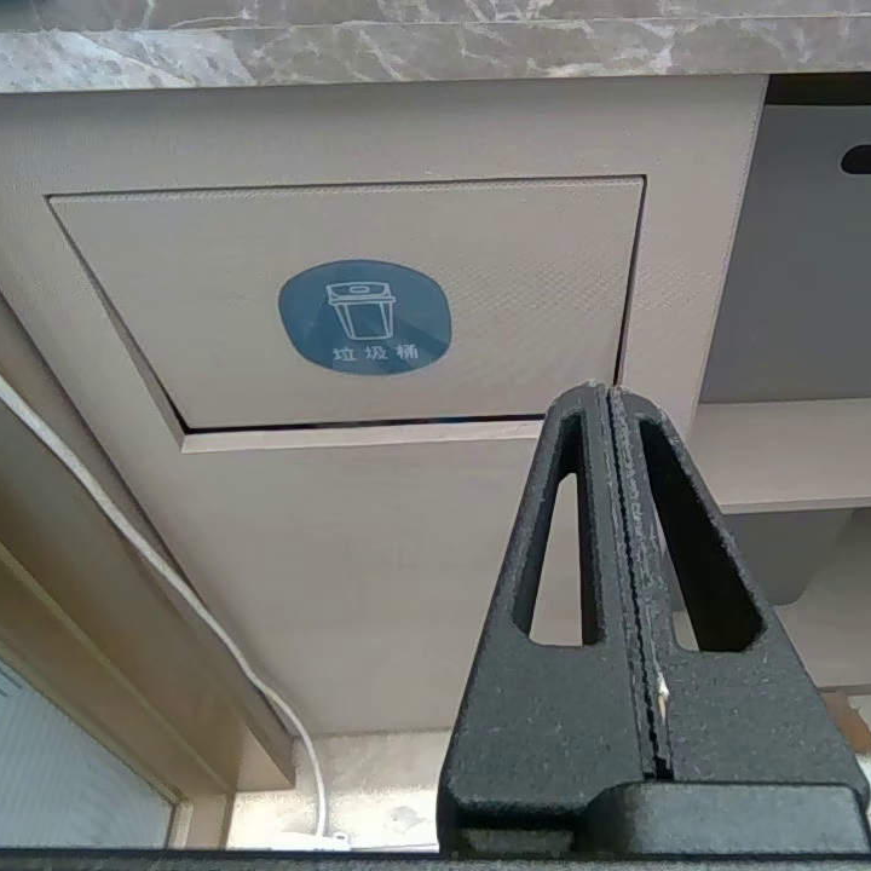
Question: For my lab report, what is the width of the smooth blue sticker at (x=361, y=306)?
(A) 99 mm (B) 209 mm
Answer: (A)

